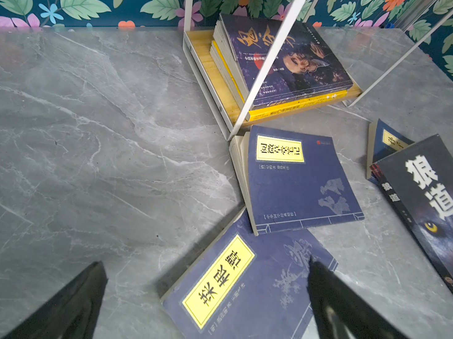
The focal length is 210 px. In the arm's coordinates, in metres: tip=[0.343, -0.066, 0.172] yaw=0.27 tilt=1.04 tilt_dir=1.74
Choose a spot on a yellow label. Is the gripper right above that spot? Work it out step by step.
Yellow label: pixel (204, 298)
Spot straight below the gripper: (182, 287)
Offset right in the image: about 0.025 m
Offset up in the image: about -0.009 m
Image right, in the arm's axes = (cos(yaw), sin(yaw)) = (cos(0.27), sin(0.27)) = (0.964, 0.267)
Image up, in the arm's axes = (-sin(yaw), cos(yaw)) = (-0.267, 0.964)
Move = offset right * image right + offset up * image up = 0.025 * (0.964, 0.267) + (-0.009) * (-0.267, 0.964) = (0.027, -0.002) m
New position = tip + move = (0.343, -0.066) + (0.027, -0.002) = (0.370, -0.068) m
Length of the move = sqrt(0.027^2 + (-0.002)^2) = 0.027 m
Lined up (within 0.02 m)? 0.027 >= 0.02, so no
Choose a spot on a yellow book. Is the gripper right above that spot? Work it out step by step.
Yellow book: pixel (258, 114)
Spot straight below the gripper: (182, 287)
Offset right in the image: about 0.095 m
Offset up in the image: about 0.199 m
Image right, in the arm's axes = (cos(yaw), sin(yaw)) = (cos(0.27), sin(0.27)) = (0.964, 0.267)
Image up, in the arm's axes = (-sin(yaw), cos(yaw)) = (-0.267, 0.964)
Move = offset right * image right + offset up * image up = 0.095 * (0.964, 0.267) + 0.199 * (-0.267, 0.964) = (0.038, 0.217) m
New position = tip + move = (0.343, -0.066) + (0.038, 0.217) = (0.381, 0.151) m
Length of the move = sqrt(0.038^2 + 0.217^2) = 0.220 m
Lined up (within 0.02 m)? 0.220 >= 0.02, so no
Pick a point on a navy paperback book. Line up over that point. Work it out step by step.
Navy paperback book: pixel (299, 185)
Spot straight below the gripper: (182, 287)
Offset right in the image: about 0.157 m
Offset up in the image: about 0.115 m
Image right, in the arm's axes = (cos(yaw), sin(yaw)) = (cos(0.27), sin(0.27)) = (0.964, 0.267)
Image up, in the arm's axes = (-sin(yaw), cos(yaw)) = (-0.267, 0.964)
Move = offset right * image right + offset up * image up = 0.157 * (0.964, 0.267) + 0.115 * (-0.267, 0.964) = (0.121, 0.153) m
New position = tip + move = (0.343, -0.066) + (0.121, 0.153) = (0.464, 0.087) m
Length of the move = sqrt(0.121^2 + 0.153^2) = 0.195 m
Already lined up (within 0.02 m)? 0.195 >= 0.02, so no
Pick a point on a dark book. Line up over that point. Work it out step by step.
Dark book: pixel (433, 198)
Spot straight below the gripper: (182, 287)
Offset right in the image: about 0.387 m
Offset up in the image: about 0.112 m
Image right, in the arm's axes = (cos(yaw), sin(yaw)) = (cos(0.27), sin(0.27)) = (0.964, 0.267)
Image up, in the arm's axes = (-sin(yaw), cos(yaw)) = (-0.267, 0.964)
Move = offset right * image right + offset up * image up = 0.387 * (0.964, 0.267) + 0.112 * (-0.267, 0.964) = (0.343, 0.211) m
New position = tip + move = (0.343, -0.066) + (0.343, 0.211) = (0.686, 0.145) m
Length of the move = sqrt(0.343^2 + 0.211^2) = 0.403 m
Already lined up (within 0.02 m)? 0.403 >= 0.02, so no
